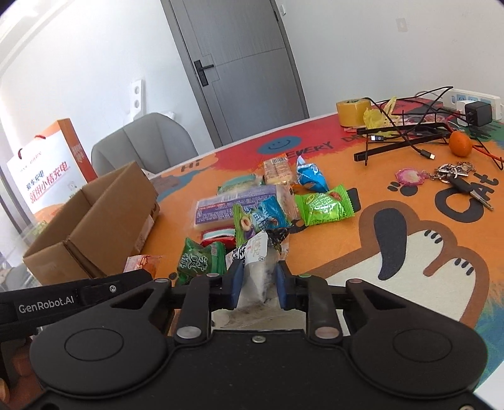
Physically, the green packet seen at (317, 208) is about 2.2 inches in length.
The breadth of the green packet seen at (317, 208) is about 1.2 inches.
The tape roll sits 17.0 inches from the camera.
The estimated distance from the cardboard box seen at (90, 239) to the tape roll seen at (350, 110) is 19.5 inches.
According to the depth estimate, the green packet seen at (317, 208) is 9.2 inches from the camera.
